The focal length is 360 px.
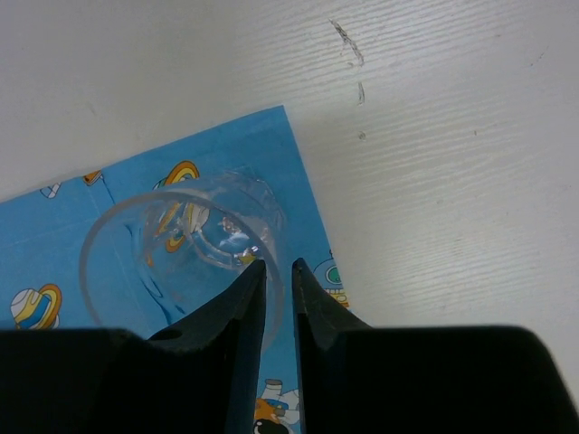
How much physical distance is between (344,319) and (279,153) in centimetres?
14.5

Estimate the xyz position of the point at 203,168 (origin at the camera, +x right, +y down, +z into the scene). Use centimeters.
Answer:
(-5.4, -3.1, 21.9)

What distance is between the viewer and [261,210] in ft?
0.71

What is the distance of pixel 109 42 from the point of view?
0.665 ft

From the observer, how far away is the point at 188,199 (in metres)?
0.21

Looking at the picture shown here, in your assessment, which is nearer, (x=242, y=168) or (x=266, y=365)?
(x=242, y=168)

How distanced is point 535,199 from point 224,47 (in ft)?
0.66

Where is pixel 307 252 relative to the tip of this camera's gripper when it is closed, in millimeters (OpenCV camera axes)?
(15, 2, 81)

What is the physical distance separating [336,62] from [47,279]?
242 millimetres

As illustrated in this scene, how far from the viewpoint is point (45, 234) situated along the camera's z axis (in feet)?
0.79

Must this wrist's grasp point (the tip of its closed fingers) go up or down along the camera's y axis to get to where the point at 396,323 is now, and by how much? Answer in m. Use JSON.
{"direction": "down", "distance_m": 0.051}

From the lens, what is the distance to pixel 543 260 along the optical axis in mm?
222

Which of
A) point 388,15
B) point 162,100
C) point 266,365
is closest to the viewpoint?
point 388,15

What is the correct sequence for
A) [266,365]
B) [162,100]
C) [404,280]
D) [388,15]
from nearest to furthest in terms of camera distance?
1. [388,15]
2. [162,100]
3. [404,280]
4. [266,365]

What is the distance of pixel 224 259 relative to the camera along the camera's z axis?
0.23 meters

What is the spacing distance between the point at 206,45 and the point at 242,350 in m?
0.18

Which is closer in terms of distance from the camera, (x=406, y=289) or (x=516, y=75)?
(x=516, y=75)

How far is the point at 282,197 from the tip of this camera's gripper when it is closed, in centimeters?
7.9

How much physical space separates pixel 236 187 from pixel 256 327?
0.12 metres

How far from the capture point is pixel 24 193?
23.3cm

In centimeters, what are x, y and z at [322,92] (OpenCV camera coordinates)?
(1.8, -7.2, 20.2)

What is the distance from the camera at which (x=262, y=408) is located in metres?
0.27

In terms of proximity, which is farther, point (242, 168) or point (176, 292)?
point (176, 292)

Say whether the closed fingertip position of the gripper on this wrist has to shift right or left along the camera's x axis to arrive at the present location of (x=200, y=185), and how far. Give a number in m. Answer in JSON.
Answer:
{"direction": "left", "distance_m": 0.050}

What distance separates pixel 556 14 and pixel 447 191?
10.3 cm

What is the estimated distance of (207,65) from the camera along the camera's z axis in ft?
0.66

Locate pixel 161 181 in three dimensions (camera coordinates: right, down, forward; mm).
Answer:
(-81, -24, 223)
